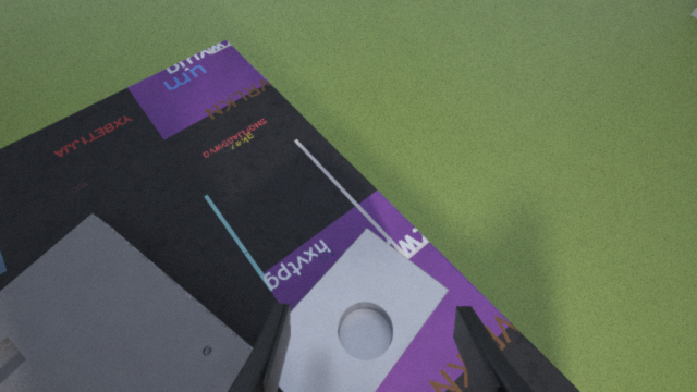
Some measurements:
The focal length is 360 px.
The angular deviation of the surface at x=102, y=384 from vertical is 90°.
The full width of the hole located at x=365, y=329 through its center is 0.032m.
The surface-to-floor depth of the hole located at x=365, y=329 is 0.017m.
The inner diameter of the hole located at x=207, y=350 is 0.006m.
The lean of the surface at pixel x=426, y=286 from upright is 90°.
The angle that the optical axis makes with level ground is 60°.
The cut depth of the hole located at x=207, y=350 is 0.003m.
